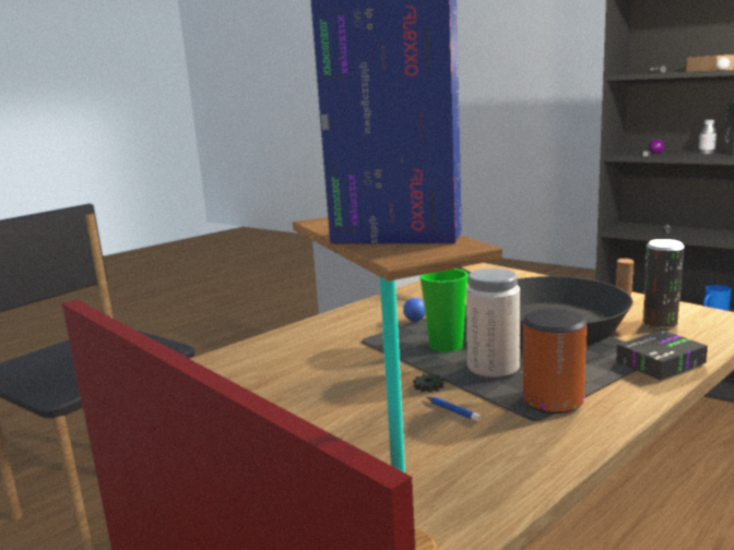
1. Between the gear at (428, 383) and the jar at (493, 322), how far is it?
0.117 m
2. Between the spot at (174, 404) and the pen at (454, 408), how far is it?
0.325 m
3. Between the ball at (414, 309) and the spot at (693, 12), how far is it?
1.864 m
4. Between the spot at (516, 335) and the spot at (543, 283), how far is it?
0.313 m
